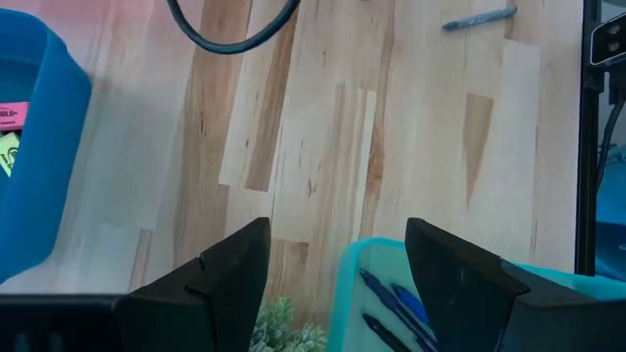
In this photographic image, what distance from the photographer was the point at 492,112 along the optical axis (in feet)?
1.072

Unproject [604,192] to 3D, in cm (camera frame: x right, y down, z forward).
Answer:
(30.5, 1.4, 32.9)

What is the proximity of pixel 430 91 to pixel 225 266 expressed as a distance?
30.5 cm

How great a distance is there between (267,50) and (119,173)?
0.172 metres

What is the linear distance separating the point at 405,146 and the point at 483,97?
0.104m

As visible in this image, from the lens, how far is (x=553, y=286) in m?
0.062

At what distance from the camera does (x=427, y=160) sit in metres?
0.310

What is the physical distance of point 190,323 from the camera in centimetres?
4.9

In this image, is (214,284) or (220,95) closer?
(214,284)

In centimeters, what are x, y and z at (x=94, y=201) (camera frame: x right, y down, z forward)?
(-18.5, 1.9, 26.3)

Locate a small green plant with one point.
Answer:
[279,323]

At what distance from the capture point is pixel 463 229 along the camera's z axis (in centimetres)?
30.8

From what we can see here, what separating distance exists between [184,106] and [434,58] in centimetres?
25.1

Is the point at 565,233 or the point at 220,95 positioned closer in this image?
the point at 220,95

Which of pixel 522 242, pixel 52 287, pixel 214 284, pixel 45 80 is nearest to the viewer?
pixel 214 284

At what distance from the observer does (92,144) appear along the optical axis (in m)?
0.269

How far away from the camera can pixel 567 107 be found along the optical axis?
13.40 inches

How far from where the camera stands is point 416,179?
30.6 centimetres
